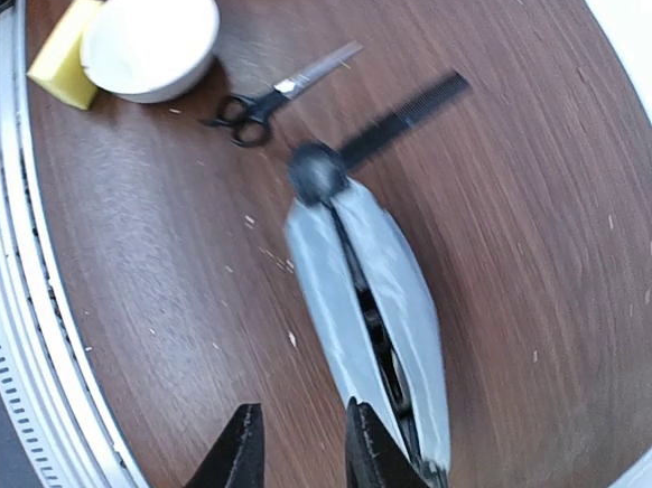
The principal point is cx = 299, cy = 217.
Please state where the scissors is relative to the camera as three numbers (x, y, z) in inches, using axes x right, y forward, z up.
(-2.0, 12.7, 3.6)
